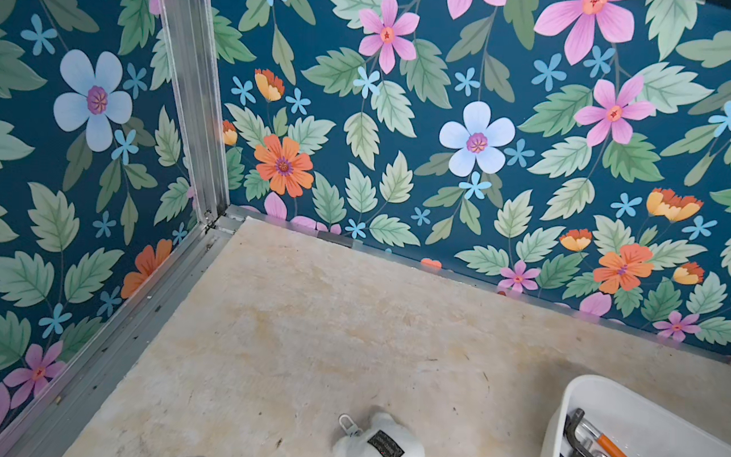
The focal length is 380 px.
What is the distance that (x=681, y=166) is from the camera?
1.361ft

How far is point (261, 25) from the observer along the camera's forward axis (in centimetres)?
46.7

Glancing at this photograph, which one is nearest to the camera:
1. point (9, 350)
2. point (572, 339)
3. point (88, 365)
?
point (9, 350)

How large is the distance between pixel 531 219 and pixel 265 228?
1.230 feet

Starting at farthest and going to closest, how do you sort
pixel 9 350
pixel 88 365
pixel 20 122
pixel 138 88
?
pixel 138 88, pixel 88 365, pixel 9 350, pixel 20 122

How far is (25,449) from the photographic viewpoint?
13.47 inches

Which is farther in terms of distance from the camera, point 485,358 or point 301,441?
point 485,358

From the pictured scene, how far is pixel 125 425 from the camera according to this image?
348 mm

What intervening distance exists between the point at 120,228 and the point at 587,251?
587 mm

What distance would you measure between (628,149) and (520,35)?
175 mm

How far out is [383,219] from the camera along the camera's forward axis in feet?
1.835

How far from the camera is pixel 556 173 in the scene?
0.458 m

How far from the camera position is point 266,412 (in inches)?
14.57

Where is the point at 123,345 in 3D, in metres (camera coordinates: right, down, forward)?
(-0.257, 0.119, 0.422)

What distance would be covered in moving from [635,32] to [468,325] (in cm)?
34.9

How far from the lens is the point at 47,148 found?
36.5cm

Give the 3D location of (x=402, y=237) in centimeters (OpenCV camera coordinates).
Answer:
(5.6, 1.4, 56.8)

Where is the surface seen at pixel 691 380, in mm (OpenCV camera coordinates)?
(448, 195, 473)

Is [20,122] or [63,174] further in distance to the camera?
[63,174]

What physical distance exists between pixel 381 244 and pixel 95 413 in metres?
0.378

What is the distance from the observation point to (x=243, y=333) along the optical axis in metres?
0.435

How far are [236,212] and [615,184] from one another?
53.0 cm

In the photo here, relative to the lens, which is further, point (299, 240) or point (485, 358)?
point (299, 240)
